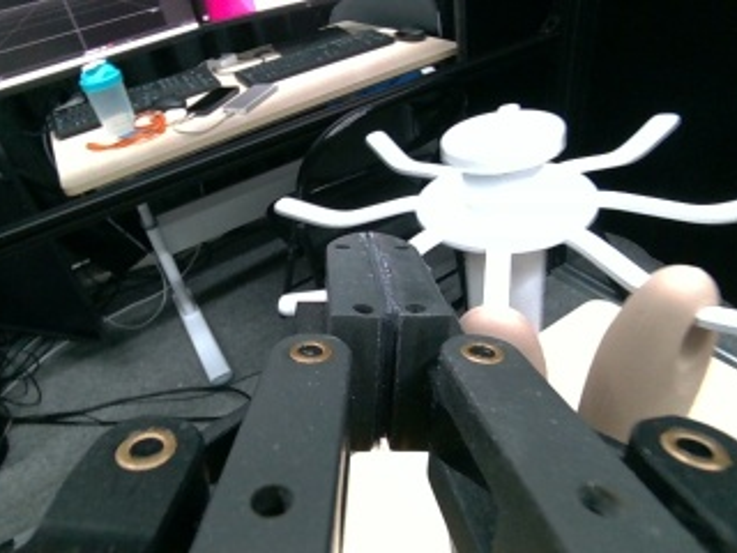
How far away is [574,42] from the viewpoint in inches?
47.99

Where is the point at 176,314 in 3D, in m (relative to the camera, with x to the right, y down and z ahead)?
(-0.702, 0.139, 1.775)

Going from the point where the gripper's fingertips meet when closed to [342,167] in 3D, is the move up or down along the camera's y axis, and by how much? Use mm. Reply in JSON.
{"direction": "up", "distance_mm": 237}

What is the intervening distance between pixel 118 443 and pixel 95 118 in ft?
4.551

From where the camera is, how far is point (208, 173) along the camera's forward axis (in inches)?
37.89

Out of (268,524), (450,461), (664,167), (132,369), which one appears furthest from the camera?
(132,369)

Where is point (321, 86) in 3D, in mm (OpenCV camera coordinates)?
(-119, -472, 1236)

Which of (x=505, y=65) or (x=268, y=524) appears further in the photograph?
(x=505, y=65)

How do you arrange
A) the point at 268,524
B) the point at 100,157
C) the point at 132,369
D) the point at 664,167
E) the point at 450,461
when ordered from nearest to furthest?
the point at 268,524, the point at 450,461, the point at 100,157, the point at 664,167, the point at 132,369

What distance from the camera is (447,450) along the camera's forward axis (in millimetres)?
80

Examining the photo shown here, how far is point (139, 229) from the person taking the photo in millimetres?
1777

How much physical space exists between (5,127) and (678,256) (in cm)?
190.7

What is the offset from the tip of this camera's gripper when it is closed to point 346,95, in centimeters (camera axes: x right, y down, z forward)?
(-5.8, -45.2, 113.3)

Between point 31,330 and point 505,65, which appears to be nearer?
point 505,65

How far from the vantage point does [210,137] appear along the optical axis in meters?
1.077

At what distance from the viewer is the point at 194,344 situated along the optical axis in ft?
5.279

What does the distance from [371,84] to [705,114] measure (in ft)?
2.554

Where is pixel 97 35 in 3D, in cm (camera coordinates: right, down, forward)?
(-71.0, -63.2, 125.7)

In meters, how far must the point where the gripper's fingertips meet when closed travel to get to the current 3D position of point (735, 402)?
0.588

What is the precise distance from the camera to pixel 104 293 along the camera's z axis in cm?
192.7

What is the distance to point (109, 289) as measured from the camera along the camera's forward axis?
195.2cm

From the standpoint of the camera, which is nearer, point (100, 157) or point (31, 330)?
point (100, 157)

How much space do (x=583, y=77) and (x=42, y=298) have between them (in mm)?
1693

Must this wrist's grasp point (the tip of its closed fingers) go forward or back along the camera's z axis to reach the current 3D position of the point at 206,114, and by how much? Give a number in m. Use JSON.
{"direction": "forward", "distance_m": 1.064}

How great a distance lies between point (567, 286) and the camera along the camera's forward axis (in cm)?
158.3

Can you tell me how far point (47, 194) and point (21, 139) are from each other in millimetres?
191

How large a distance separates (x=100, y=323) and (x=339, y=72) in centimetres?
106.6
